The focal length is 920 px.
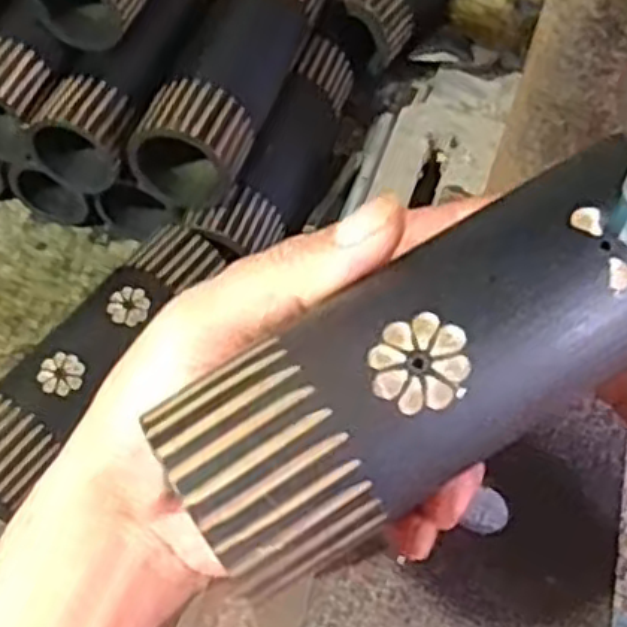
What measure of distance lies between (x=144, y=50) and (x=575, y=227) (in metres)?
0.382

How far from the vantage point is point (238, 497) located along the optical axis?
0.655 ft

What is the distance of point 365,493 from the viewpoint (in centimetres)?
20.7

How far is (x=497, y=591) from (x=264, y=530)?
12.4 centimetres

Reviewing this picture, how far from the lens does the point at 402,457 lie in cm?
20.8

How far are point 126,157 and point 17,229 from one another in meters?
0.108

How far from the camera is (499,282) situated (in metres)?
0.213

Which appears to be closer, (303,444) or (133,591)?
(303,444)

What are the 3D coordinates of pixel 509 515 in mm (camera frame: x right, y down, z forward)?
(67, 69, 309)

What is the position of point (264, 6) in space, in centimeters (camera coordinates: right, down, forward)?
(-2.9, -17.7, 55.5)

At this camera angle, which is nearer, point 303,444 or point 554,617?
point 303,444

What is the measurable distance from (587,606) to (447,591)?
4.5cm

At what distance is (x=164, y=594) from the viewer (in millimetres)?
278

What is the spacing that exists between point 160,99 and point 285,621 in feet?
1.032

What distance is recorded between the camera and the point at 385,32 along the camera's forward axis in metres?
0.613

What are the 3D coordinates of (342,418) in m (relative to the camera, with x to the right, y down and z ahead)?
(0.006, 0.024, 0.204)

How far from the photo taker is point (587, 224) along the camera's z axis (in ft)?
0.712

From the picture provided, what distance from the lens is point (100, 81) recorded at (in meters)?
0.527

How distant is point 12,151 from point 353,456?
40.4cm

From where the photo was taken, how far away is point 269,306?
0.765 ft
